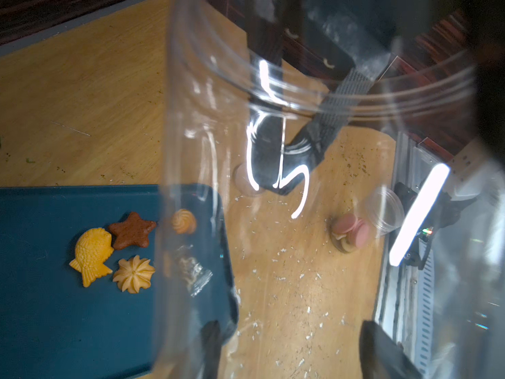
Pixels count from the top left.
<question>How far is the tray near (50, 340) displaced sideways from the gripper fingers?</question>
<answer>Left: 24.4 cm</answer>
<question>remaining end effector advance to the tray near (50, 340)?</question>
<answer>9.0 cm</answer>
